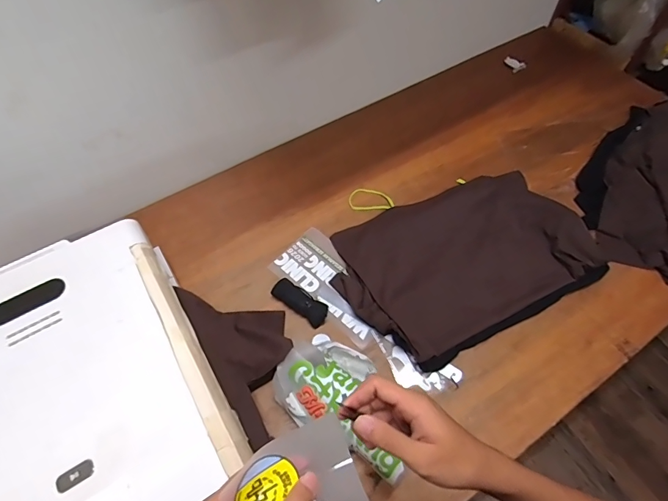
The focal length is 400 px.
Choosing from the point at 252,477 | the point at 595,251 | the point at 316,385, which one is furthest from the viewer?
the point at 595,251

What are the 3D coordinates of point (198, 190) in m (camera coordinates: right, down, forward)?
(-0.350, -0.153, 1.019)

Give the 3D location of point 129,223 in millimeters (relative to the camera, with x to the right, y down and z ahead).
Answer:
(-392, -52, 757)

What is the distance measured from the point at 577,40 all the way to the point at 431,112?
2.007ft

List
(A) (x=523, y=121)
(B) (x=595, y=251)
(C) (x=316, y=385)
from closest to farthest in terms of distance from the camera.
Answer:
(C) (x=316, y=385)
(B) (x=595, y=251)
(A) (x=523, y=121)

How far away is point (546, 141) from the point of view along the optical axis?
109.8 cm

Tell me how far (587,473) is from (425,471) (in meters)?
1.480

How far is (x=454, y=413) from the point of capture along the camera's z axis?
0.744 meters

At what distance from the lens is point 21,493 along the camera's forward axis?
51.7 cm

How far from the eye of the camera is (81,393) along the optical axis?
0.587 metres

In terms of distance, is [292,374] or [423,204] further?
[423,204]

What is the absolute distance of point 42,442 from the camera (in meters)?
0.550

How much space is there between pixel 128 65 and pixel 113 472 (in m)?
0.980

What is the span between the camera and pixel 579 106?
1217 millimetres

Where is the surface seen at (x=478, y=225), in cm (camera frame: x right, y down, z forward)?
(35.2, -6.0, 96.5)

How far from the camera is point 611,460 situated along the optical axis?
4.657 feet

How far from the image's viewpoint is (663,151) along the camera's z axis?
103.5 centimetres

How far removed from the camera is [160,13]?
971mm

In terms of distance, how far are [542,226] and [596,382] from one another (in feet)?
1.137

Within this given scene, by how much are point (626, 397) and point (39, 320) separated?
1.894 meters

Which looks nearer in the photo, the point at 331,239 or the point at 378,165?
the point at 331,239

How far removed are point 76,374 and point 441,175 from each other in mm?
894

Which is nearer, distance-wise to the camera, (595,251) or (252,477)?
(252,477)
